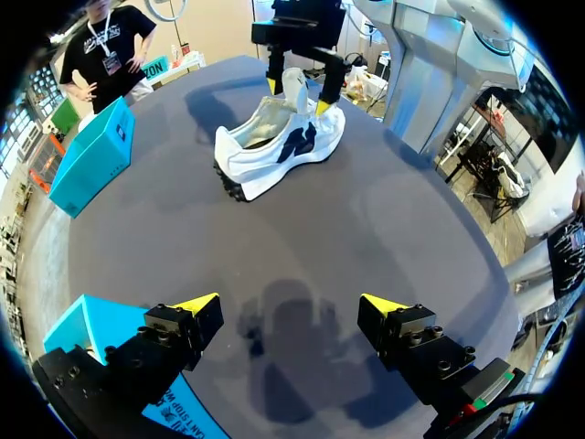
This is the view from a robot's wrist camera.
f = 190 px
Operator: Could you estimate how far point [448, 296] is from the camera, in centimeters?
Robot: 23.6 centimeters
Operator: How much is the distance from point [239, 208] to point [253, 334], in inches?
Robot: 7.8 inches
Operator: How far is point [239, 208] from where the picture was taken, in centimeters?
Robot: 31.4 centimeters
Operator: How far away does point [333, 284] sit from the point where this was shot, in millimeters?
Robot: 258 millimeters
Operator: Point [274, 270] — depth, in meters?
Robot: 0.269 meters
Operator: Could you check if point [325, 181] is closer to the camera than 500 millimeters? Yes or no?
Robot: yes
